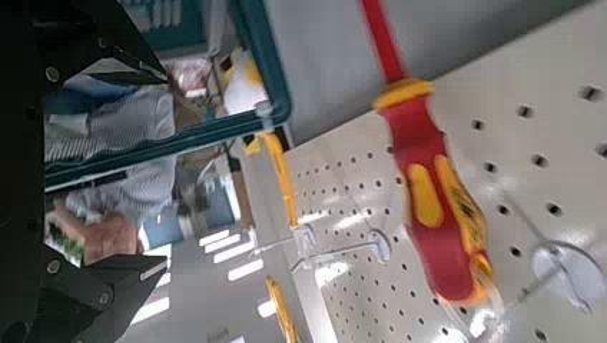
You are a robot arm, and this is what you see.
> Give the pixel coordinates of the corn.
Corn not found.
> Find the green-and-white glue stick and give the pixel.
Green-and-white glue stick not found.
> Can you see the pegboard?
Yes.
